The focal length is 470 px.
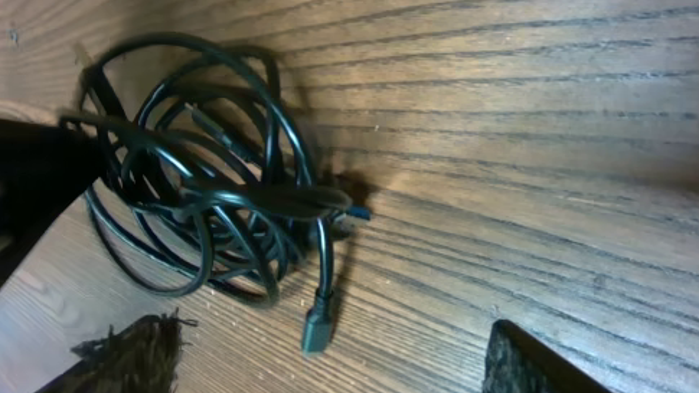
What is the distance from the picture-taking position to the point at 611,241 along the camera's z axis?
0.123 m

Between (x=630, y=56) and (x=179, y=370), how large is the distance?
11.24 inches

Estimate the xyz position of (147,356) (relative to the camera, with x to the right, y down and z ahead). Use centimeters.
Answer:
(-3.5, 2.7, 8.0)

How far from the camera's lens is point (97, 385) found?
65mm

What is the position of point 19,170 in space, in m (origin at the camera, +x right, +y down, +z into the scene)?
(-0.115, -0.009, 0.159)

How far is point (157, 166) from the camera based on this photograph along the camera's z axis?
201 mm

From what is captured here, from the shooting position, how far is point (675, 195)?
4.41 inches

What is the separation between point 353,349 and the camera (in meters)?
0.192

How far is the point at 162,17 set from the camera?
209 millimetres

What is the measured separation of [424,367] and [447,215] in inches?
2.38

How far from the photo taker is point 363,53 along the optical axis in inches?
5.96

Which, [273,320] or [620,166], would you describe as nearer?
[620,166]

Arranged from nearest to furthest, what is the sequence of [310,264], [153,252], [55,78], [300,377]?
[310,264] < [300,377] < [153,252] < [55,78]

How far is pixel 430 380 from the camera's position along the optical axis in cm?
17.2

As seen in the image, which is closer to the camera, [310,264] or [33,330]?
[310,264]

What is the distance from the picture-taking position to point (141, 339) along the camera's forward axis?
80 millimetres

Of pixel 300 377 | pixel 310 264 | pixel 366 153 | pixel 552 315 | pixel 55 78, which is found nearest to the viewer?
pixel 552 315

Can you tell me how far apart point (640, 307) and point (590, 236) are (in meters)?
0.021

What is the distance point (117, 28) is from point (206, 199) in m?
0.141

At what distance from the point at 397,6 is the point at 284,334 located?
150mm

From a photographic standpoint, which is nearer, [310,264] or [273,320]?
[310,264]

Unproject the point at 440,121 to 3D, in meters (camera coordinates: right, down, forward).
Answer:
(0.028, -0.023, 0.142)

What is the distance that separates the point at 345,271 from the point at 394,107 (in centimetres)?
6.8
